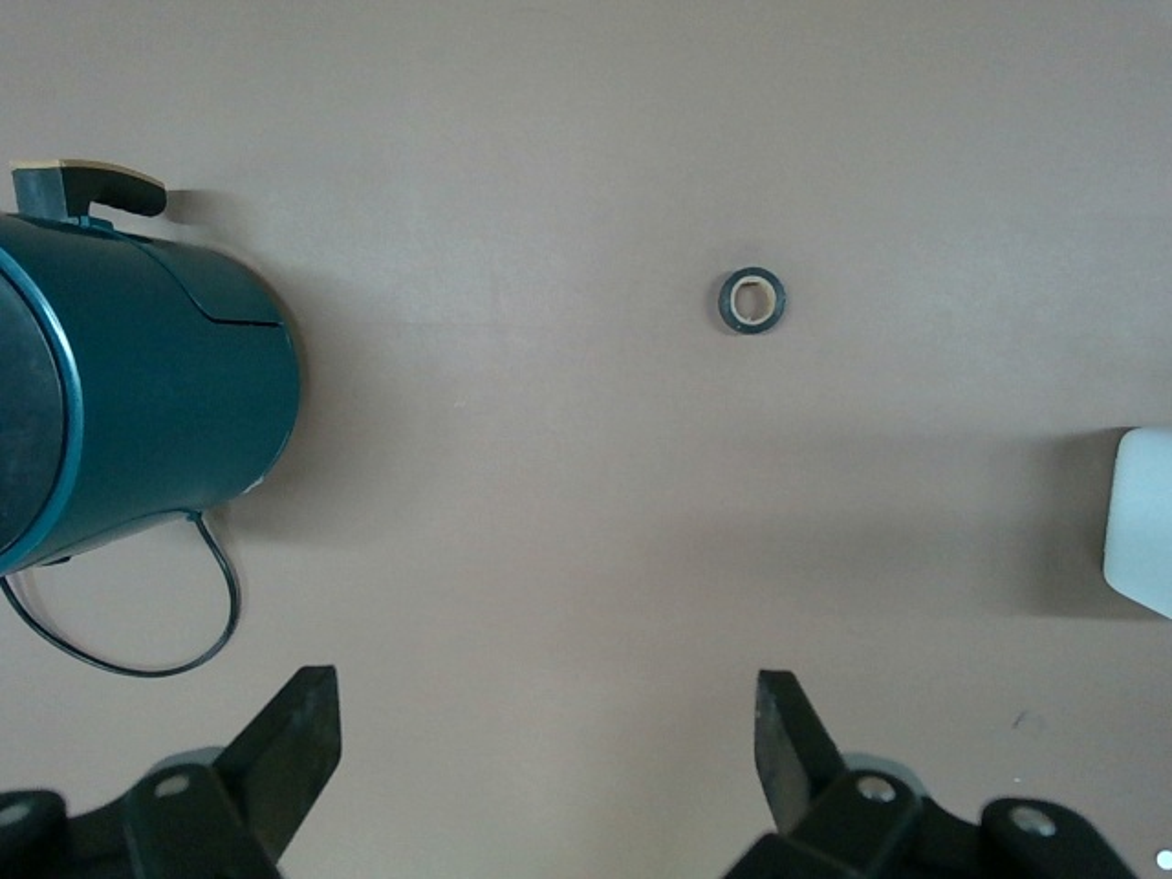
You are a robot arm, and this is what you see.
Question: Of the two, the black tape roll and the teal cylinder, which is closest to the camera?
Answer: The teal cylinder

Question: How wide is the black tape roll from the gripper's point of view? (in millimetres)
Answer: 53 millimeters

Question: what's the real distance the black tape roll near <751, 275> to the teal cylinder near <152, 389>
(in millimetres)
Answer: 427 millimeters

